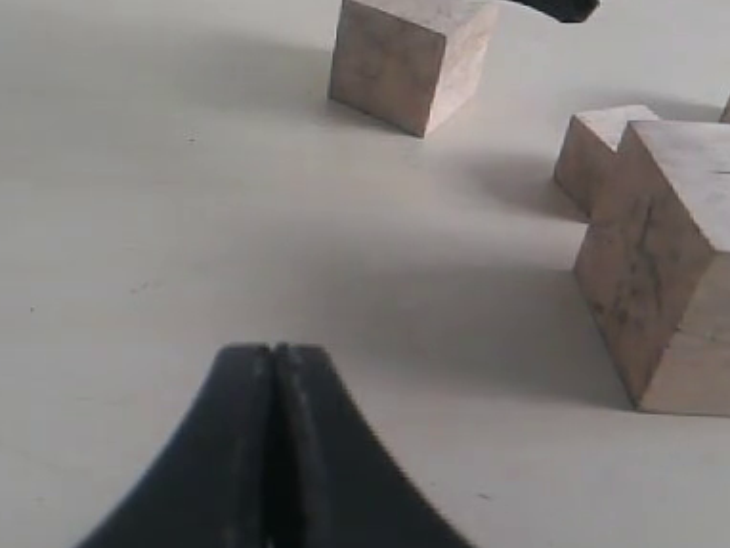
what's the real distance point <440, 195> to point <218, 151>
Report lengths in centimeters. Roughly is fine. 11 cm
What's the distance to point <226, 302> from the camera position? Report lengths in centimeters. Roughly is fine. 37 cm
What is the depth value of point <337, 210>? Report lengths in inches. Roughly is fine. 17 in
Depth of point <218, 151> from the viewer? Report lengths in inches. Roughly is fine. 18 in
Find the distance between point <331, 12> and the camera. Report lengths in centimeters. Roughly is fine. 58 cm
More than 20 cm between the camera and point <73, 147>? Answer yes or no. Yes
